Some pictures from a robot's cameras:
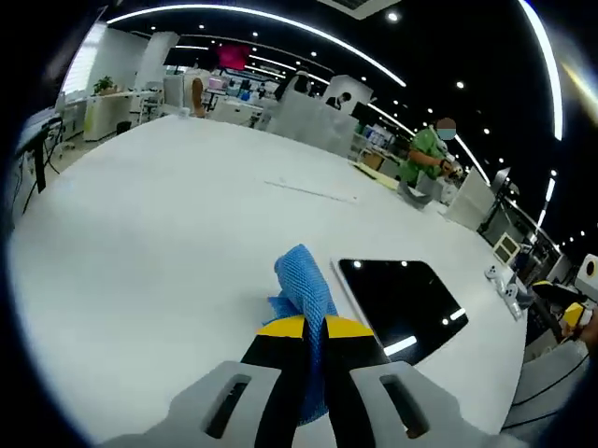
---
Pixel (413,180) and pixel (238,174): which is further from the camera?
pixel (413,180)
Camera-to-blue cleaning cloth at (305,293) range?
11.4 cm
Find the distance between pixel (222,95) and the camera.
206.6 cm
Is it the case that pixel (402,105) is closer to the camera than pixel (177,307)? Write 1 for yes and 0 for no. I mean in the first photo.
0
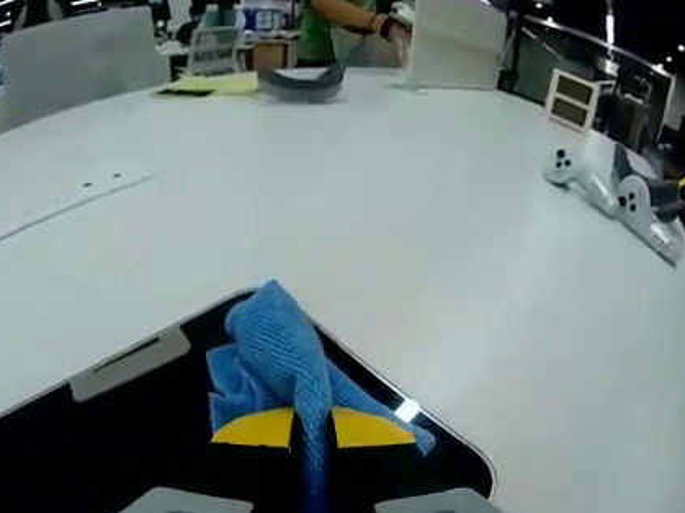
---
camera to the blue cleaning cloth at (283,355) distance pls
11.5 cm
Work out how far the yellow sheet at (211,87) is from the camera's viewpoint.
64.2 cm
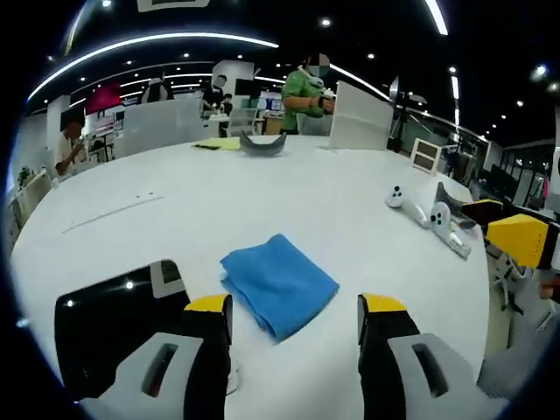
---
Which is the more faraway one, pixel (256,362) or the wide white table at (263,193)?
the wide white table at (263,193)
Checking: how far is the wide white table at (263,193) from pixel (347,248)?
19.8 cm
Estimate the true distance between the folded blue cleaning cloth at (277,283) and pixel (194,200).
23.6 cm
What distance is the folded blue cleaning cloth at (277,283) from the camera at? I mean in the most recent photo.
17.4 cm
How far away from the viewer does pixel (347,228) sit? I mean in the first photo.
34.2 cm
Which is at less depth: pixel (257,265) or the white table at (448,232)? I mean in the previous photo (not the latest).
pixel (257,265)
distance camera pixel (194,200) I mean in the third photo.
31.4 cm
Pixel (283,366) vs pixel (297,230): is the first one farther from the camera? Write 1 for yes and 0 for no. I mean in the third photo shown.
0
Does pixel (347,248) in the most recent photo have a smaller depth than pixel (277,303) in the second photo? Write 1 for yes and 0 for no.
0
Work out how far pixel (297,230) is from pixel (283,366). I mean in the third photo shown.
19.0 cm
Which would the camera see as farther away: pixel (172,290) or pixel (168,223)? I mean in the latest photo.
pixel (168,223)
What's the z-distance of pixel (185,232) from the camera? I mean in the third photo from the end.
19.0 cm
